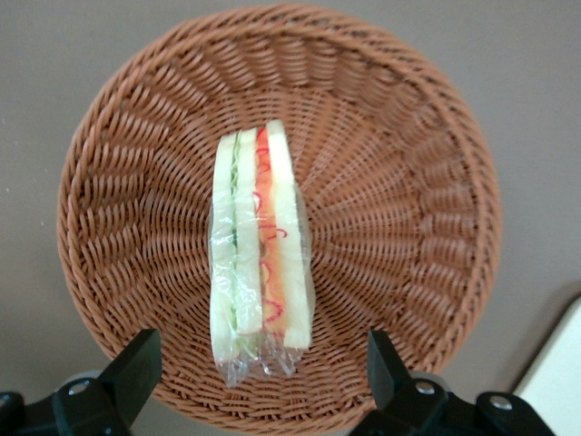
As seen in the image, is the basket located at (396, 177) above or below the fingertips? Above.
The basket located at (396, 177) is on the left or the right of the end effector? Right.
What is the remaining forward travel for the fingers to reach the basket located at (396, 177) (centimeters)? 11.2 cm.
